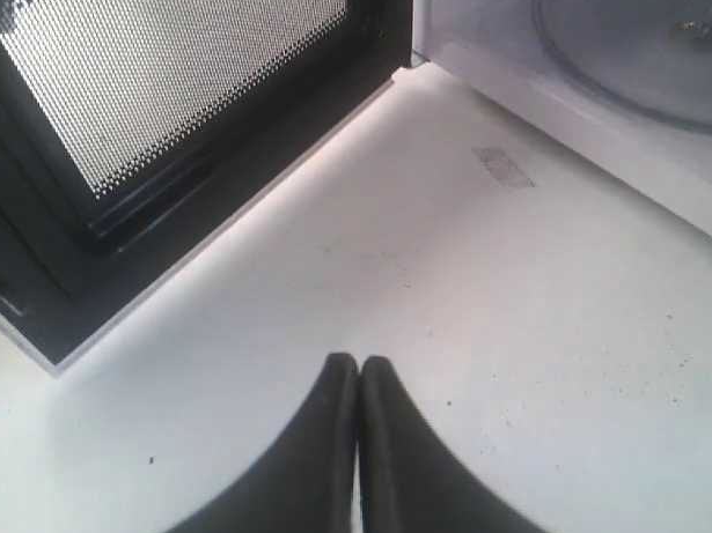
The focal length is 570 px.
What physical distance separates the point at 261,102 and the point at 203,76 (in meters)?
0.052

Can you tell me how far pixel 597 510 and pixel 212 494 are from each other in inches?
7.21

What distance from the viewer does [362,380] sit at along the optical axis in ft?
0.339

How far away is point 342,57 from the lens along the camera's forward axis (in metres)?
0.406

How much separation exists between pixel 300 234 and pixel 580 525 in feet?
0.766

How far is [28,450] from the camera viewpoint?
31.2cm

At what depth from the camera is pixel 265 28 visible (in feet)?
1.114

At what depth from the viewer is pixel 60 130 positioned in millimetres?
262

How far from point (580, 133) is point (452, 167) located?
0.293 feet

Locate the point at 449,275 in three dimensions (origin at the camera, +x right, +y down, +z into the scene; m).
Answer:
(0.059, 0.006, 0.359)

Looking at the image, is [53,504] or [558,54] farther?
[558,54]

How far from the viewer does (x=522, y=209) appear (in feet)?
1.271

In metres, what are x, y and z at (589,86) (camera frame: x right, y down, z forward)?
(0.156, -0.120, 0.378)

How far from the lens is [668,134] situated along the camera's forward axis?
1.132 ft

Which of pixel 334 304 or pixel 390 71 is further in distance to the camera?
pixel 390 71

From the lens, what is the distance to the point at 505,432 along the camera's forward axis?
0.295 metres

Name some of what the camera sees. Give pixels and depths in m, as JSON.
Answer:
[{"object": "open door", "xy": [164, 87], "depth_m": 0.301}]
